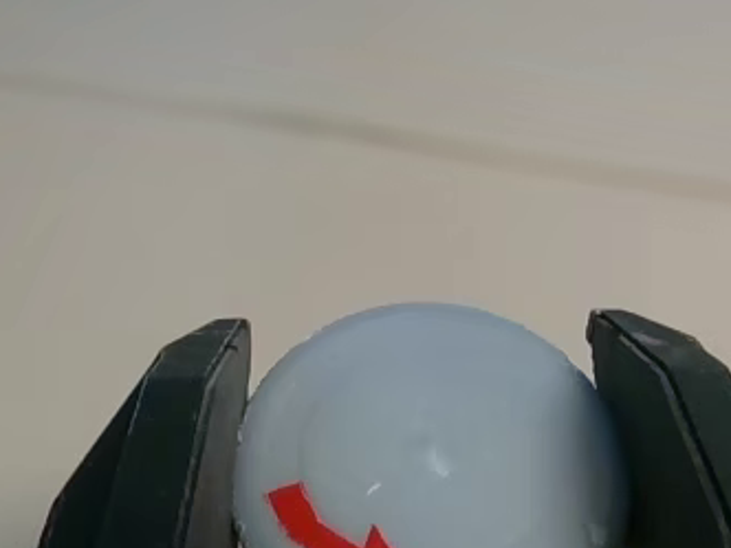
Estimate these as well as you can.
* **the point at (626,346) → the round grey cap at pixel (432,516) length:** 3.2cm
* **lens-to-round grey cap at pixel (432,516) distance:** 10.2cm
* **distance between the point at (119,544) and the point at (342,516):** 3.1cm
